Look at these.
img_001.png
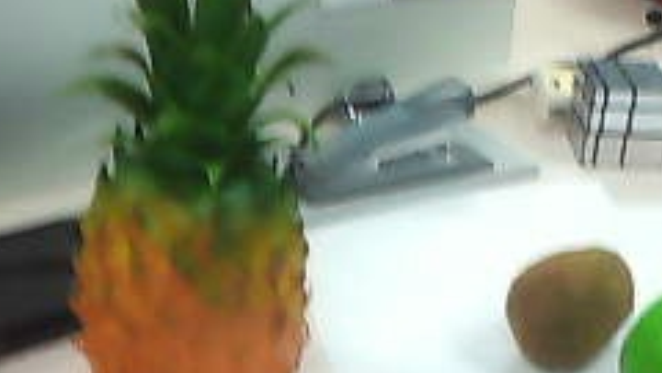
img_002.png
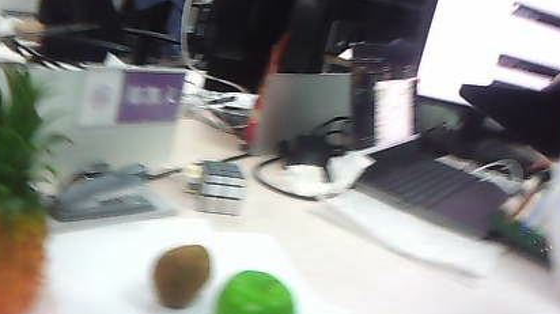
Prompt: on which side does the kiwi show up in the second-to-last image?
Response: right

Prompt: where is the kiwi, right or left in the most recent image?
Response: left

